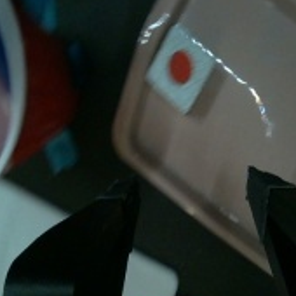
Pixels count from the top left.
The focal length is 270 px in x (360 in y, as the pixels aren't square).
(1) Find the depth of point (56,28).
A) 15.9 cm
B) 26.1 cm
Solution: B) 26.1 cm
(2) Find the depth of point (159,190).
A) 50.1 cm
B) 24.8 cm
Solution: B) 24.8 cm
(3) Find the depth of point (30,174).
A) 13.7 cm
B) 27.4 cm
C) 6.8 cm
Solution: B) 27.4 cm
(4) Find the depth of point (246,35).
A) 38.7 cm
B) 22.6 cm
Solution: B) 22.6 cm
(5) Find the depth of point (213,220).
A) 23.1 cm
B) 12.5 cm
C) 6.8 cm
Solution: A) 23.1 cm
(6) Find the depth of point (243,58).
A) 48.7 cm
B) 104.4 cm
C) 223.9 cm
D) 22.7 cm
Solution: D) 22.7 cm
